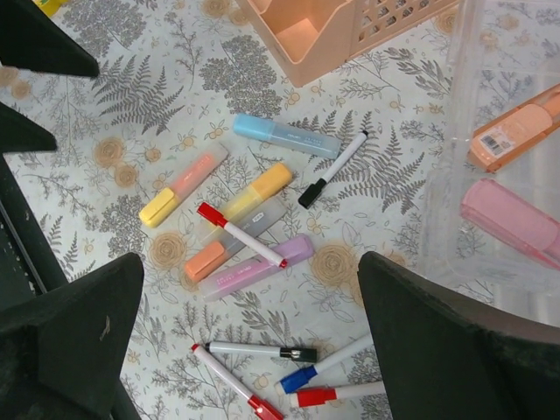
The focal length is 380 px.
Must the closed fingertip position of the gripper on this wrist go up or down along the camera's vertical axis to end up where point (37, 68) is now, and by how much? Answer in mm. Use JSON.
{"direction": "up", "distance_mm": 130}

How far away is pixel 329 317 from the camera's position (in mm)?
358

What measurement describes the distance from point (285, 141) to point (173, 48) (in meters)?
0.207

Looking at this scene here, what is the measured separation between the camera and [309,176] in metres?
0.404

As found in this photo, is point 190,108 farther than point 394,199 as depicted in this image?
Yes

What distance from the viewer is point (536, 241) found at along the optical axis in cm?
21.4

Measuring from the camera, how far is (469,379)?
0.249ft

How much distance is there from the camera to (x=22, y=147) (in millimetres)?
219

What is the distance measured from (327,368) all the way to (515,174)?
21.5 cm

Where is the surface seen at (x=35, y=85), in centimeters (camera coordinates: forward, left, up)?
(47.9, 32.6, 16.7)

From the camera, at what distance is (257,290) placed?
372 mm

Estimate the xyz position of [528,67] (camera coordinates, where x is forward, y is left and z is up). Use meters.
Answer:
(0.421, -0.263, 0.151)

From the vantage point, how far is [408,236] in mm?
376

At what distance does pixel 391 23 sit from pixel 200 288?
353 millimetres

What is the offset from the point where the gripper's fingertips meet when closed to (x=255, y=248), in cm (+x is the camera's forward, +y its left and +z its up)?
(21.0, 1.1, -1.6)

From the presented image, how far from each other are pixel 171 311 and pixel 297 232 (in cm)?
15.0

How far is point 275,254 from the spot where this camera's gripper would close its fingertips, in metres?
0.207

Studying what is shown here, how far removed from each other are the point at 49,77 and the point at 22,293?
285 millimetres

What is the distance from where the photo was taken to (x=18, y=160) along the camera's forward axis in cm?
44.5

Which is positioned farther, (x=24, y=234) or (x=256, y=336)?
(x=24, y=234)

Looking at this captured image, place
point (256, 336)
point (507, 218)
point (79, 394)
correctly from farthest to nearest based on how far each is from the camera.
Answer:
point (256, 336), point (507, 218), point (79, 394)

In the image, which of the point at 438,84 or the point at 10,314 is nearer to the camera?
the point at 10,314

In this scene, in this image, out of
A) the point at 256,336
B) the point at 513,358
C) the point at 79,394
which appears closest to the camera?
the point at 513,358

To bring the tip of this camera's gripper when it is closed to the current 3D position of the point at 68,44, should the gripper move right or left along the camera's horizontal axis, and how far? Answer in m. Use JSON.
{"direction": "left", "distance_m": 0.145}

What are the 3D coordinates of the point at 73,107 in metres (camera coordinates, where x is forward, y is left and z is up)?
(0.462, 0.262, 0.131)

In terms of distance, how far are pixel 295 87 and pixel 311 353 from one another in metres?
0.288

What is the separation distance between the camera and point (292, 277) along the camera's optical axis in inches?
14.69
